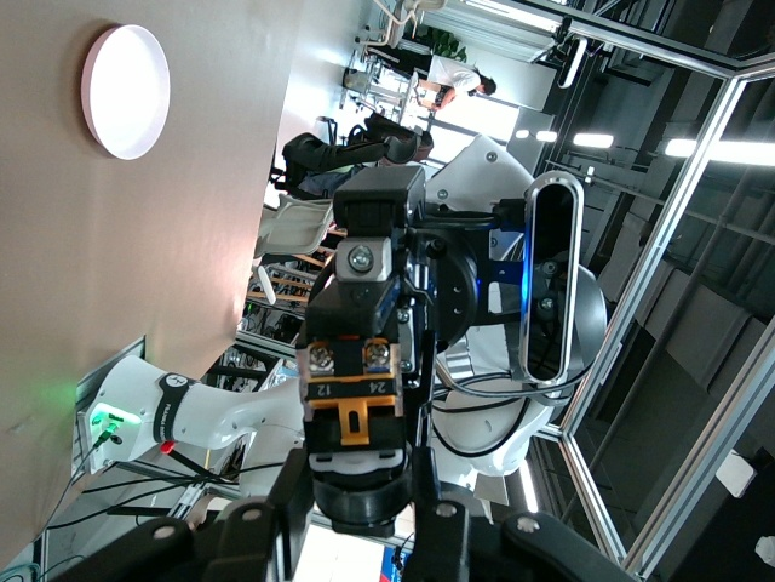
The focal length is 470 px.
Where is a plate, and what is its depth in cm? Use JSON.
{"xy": [125, 81], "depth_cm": 65.5}
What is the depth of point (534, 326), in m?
0.215
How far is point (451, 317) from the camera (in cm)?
23.4
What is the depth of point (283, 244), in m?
2.173
